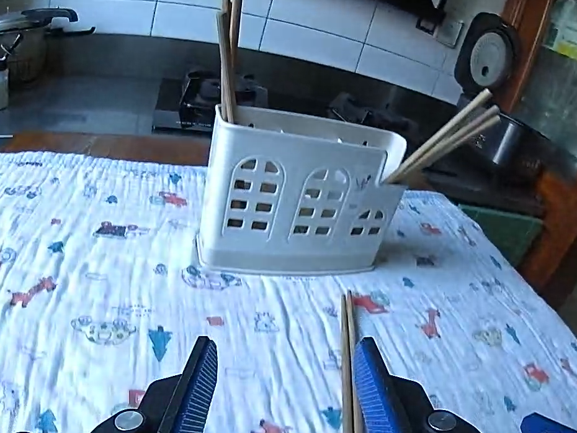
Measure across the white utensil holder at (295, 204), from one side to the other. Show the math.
Actual span ≈ 15.6 cm
Opposite edges: (292, 274), (315, 117)
Apparent span = sqrt((315 - 292)^2 + (274 - 117)^2) = 159 px
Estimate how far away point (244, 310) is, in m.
0.326
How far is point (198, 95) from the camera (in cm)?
80.8
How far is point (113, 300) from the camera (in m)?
0.294
